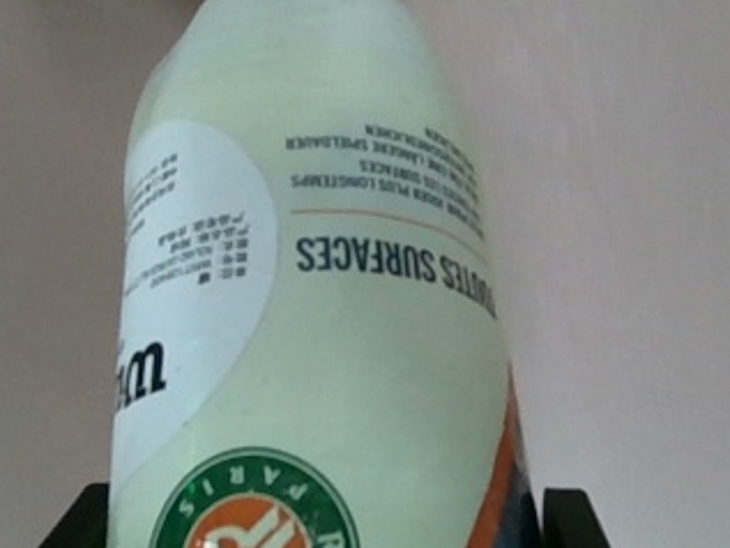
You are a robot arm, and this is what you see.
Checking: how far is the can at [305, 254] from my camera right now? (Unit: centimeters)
around 12.8 cm
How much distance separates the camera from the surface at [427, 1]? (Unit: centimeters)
around 24.1 cm
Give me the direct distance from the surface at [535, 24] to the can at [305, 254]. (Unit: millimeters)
around 146 mm
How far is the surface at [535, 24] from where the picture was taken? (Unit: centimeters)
around 24.5 cm
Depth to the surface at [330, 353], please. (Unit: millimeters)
around 122 mm
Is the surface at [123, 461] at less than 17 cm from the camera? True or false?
true
